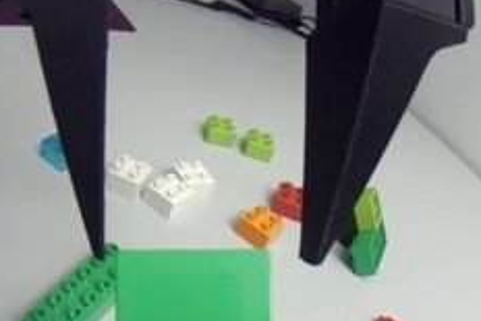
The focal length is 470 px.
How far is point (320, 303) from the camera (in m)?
0.39
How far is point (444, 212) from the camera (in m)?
0.59
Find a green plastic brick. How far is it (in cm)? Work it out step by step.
Pixel: (69, 309)
Edge pixels: (60, 280), (97, 320)
Size in pixels = √((97 - 60)² + (320 - 280)²) = 54 px
Physical size ≈ 3.5 cm
Distance from the camera = focal length × physical size / size in pixels = 470 × 3.5 / 54 = 30.5 cm
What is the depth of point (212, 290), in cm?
9.3
